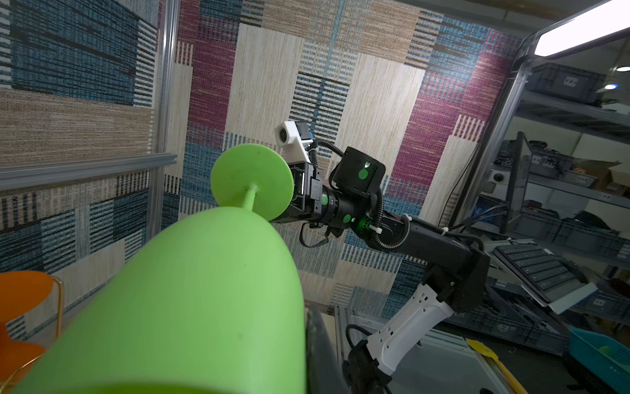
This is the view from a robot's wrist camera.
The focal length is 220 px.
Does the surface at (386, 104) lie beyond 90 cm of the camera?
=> No
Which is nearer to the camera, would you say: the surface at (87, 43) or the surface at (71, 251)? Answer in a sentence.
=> Between the surface at (87, 43) and the surface at (71, 251), the one that comes first in depth is the surface at (87, 43).
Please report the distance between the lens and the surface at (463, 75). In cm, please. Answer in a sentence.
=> The surface at (463, 75) has a depth from the camera of 63.4 cm.
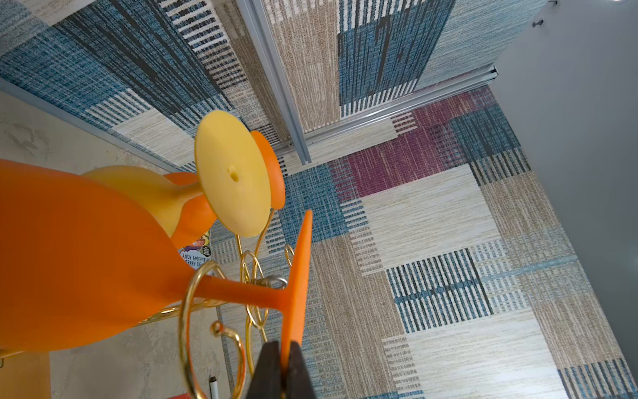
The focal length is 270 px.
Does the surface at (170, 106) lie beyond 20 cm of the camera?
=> Yes
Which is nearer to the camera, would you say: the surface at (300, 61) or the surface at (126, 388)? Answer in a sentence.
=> Between the surface at (300, 61) and the surface at (126, 388), the one that comes first in depth is the surface at (126, 388).
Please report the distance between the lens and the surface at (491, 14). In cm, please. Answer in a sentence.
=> The surface at (491, 14) has a depth from the camera of 60.0 cm.
